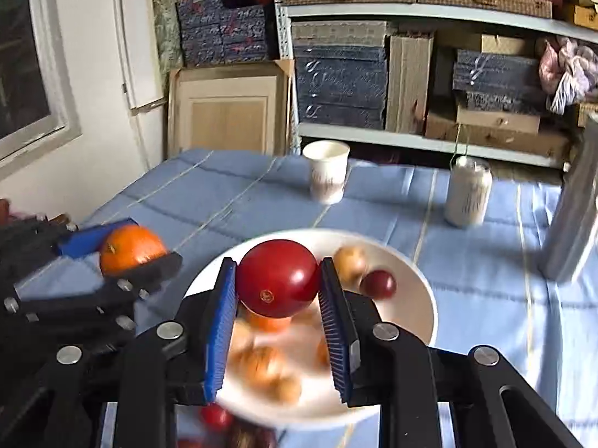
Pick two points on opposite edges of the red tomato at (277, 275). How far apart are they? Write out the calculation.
Physical span ≈ 2.9 cm
Edge pixels: (277, 239), (277, 318)
Apparent span = 318 − 239 = 79 px
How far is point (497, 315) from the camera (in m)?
0.300
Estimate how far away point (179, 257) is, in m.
0.198
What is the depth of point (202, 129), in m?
1.549
